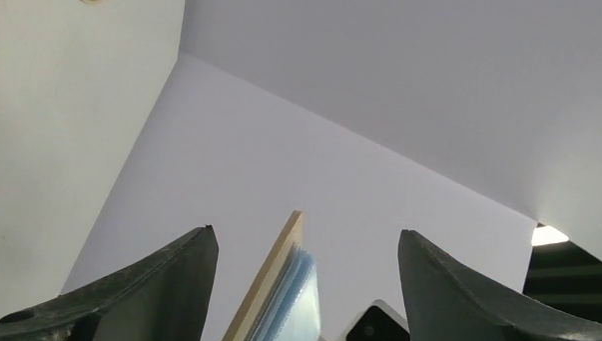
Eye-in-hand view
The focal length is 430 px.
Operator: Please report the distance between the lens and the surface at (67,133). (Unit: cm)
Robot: 41.2 centimeters.
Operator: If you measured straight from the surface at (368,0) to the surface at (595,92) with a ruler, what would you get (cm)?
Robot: 35.6 centimeters.
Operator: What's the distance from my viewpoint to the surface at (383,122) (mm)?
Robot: 859 millimeters.
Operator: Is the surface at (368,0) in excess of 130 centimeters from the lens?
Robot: No.
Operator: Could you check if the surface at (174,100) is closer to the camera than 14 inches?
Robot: No.
